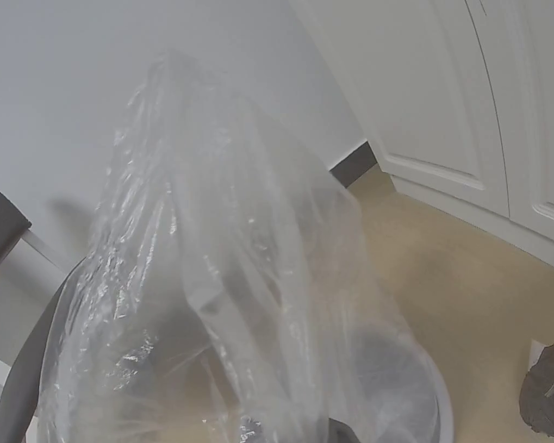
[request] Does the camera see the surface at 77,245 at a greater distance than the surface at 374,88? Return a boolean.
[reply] True
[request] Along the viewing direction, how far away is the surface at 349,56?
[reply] 52.4 cm
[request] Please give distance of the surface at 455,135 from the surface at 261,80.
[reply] 55.5 cm
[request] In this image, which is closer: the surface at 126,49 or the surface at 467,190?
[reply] The surface at 467,190
